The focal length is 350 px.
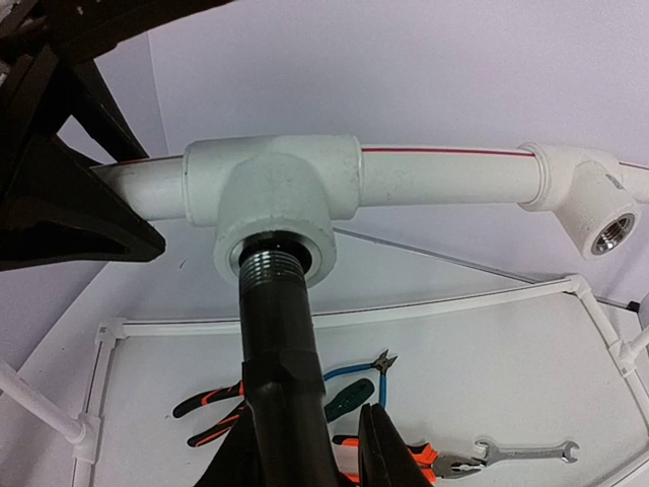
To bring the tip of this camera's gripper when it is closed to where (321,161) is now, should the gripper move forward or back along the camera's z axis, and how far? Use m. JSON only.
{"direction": "forward", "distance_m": 0.025}

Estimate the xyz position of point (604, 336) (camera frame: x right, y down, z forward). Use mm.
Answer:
(555, 178, 498)

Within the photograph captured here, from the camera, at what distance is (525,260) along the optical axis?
2.006ft

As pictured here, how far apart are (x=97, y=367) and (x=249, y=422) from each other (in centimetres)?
50.2

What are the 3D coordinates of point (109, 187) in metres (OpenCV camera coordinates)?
(-0.073, -0.020, 0.107)

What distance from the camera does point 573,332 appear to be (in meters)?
0.513

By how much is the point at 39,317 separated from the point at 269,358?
62.5 centimetres

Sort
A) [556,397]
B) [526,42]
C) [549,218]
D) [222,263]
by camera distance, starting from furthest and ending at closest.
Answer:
[549,218] > [556,397] > [526,42] > [222,263]

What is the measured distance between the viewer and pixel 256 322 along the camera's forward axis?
0.275 feet

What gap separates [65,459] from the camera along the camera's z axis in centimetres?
33.3

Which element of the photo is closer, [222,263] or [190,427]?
[222,263]

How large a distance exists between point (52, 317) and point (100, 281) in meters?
0.120

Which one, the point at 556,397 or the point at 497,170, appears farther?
the point at 556,397

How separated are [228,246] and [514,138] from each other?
532mm

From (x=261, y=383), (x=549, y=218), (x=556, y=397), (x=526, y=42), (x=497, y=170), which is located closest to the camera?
(x=261, y=383)

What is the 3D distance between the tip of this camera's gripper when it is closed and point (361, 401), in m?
0.371

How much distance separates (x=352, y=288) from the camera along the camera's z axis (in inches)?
23.15

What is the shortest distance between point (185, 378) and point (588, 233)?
1.624ft

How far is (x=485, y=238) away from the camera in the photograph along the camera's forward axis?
61.5 cm

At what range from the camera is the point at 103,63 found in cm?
47.6

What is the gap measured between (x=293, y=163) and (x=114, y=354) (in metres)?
0.514

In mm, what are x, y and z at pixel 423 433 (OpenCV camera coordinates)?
(141, 253, 405)

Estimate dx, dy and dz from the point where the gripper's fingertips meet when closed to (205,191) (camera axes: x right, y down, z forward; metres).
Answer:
(-0.038, -0.070, 0.022)

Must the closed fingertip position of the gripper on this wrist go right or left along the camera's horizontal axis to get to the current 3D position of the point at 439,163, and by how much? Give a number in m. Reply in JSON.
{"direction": "right", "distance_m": 0.048}

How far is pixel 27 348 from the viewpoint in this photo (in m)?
0.445

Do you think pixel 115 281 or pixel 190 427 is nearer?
pixel 190 427

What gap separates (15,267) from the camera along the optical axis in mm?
99
